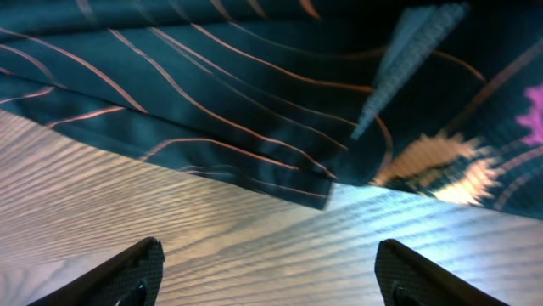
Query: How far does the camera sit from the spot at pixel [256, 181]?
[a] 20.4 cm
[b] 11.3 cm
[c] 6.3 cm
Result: [b]
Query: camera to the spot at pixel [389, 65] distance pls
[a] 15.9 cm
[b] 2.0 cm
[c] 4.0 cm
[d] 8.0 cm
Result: [d]
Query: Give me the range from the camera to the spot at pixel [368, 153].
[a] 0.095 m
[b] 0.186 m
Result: [a]
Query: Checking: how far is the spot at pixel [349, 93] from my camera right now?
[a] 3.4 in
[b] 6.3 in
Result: [a]
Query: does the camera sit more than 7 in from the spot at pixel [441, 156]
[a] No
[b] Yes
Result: [a]
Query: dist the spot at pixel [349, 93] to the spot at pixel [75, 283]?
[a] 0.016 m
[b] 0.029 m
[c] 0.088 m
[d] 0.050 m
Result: [c]
